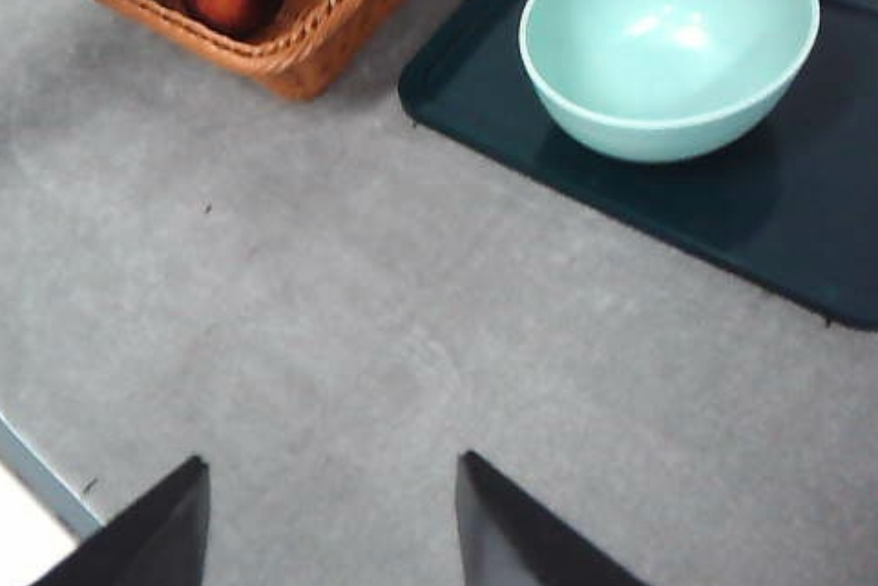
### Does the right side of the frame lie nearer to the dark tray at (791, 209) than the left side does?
Yes

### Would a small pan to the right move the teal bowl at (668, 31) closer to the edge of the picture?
No

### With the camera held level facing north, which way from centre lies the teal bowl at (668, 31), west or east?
East

